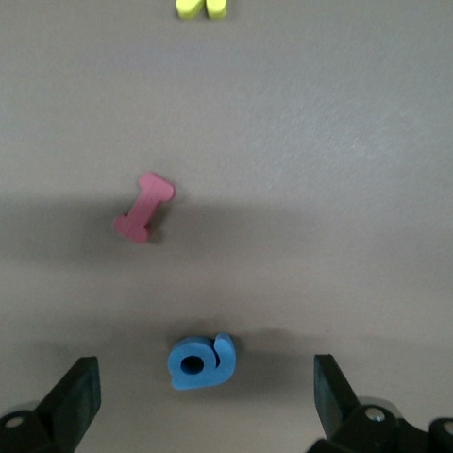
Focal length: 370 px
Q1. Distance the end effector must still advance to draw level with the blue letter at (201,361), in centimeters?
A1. 1.5

